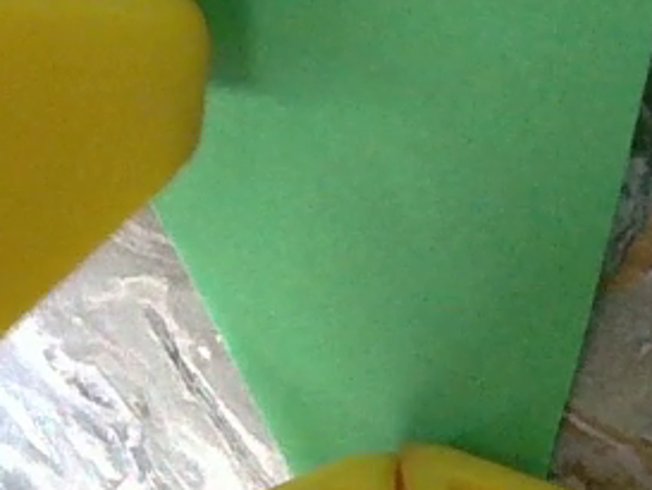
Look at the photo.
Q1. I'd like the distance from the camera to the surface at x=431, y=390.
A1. 9.0 centimetres, roughly.

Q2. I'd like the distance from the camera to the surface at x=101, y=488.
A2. 12.9 centimetres, roughly.

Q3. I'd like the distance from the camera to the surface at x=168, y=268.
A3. 10.9 centimetres, roughly.

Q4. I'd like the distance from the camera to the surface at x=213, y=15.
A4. 8.7 centimetres, roughly.

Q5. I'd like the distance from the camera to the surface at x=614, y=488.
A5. 8.4 centimetres, roughly.

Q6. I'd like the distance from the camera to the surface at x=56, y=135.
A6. 6.7 centimetres, roughly.

